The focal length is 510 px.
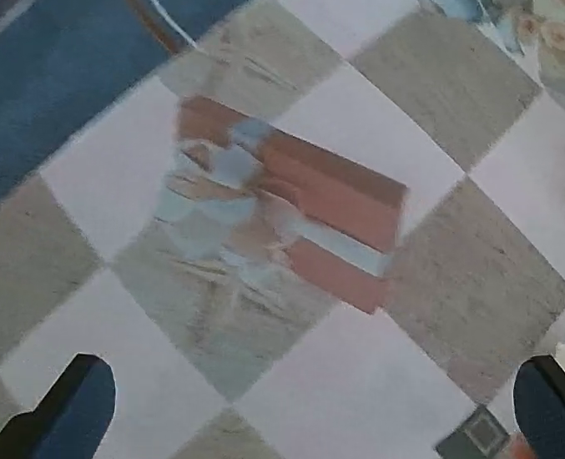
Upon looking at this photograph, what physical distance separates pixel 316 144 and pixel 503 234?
8.0 centimetres

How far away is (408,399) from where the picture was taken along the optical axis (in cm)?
16.9

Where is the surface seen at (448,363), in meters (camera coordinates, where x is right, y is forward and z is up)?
(0.059, 0.172, -0.048)

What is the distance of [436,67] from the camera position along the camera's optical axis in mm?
200

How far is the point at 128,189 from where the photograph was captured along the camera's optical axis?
184mm

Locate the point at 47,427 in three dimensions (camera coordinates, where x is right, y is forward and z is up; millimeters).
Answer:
(-43, 82, -36)

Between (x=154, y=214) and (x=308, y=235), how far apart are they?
5.6 cm

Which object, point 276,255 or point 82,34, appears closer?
point 276,255

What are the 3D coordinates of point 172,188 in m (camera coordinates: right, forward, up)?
(-0.040, 0.185, 0.015)

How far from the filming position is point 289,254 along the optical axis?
0.18 meters

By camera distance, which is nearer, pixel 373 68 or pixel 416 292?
pixel 416 292

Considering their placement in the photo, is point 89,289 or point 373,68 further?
point 373,68

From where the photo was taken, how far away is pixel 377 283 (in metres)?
0.18

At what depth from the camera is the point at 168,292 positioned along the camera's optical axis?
0.577ft

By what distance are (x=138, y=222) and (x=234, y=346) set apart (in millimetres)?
56

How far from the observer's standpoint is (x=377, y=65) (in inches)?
7.86

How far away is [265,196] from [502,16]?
142 millimetres

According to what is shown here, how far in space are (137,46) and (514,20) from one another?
0.17 metres

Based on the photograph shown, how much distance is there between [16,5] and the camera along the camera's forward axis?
205 millimetres

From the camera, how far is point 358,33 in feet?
0.67

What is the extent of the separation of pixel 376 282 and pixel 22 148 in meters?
0.15
